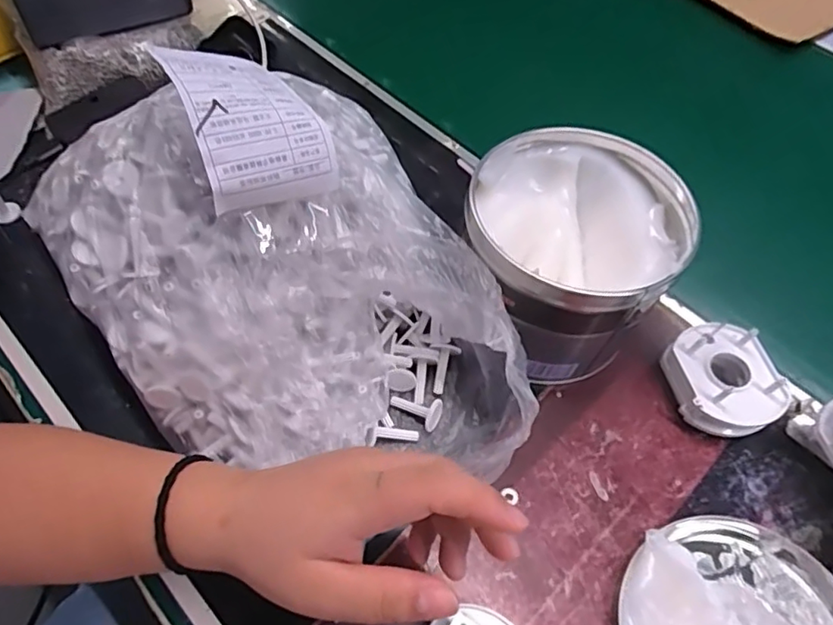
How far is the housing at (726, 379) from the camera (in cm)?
36.2
